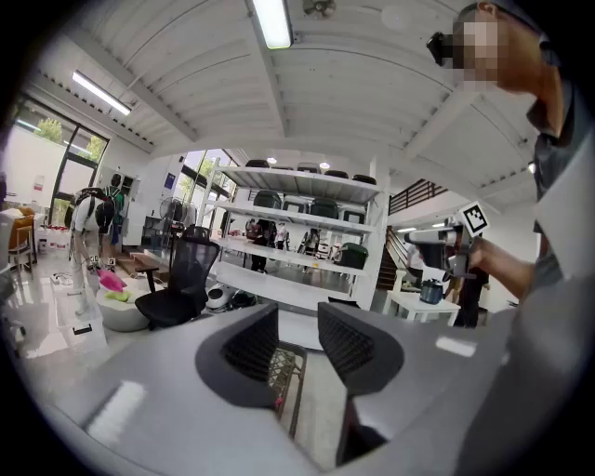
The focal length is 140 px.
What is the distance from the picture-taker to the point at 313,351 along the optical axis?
1271mm

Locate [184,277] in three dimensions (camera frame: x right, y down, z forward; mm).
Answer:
(-1123, 405, 1107)

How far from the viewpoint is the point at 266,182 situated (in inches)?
67.83

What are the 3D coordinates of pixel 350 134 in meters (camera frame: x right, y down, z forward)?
(0.759, -1.519, 1.751)

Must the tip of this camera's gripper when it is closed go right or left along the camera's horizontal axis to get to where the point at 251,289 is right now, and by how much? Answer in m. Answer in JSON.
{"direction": "left", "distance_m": 0.490}

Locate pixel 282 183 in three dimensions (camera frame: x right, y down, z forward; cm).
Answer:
(-22.2, -65.4, 167.3)

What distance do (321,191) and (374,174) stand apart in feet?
2.795

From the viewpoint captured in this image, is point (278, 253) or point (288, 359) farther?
point (278, 253)

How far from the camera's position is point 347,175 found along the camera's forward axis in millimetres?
1526

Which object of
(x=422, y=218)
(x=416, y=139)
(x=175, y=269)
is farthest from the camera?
(x=422, y=218)

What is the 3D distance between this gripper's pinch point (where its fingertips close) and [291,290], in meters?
1.528

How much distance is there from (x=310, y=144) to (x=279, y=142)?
0.496 meters

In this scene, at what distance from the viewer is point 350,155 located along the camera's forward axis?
1.925 meters

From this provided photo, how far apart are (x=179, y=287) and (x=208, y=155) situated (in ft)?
19.024

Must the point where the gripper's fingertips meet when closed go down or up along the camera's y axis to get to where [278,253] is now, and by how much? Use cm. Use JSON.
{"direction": "down", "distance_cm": 12.3}

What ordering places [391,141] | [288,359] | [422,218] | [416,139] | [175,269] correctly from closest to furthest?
[288,359]
[175,269]
[416,139]
[391,141]
[422,218]

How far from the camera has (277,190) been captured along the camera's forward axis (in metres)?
1.957

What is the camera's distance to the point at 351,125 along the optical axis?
1577 mm

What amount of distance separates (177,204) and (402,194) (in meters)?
7.992

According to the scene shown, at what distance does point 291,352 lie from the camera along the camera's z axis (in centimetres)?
55.9

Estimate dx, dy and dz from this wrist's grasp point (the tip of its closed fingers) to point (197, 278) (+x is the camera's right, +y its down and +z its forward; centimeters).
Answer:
(-97.9, 35.0, 101.6)

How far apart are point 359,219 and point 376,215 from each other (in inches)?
11.38

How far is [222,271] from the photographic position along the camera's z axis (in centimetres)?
155.3

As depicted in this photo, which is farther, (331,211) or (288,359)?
(331,211)

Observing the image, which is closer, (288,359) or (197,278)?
(288,359)

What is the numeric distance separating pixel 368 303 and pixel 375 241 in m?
0.651

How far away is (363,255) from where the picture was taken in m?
1.292
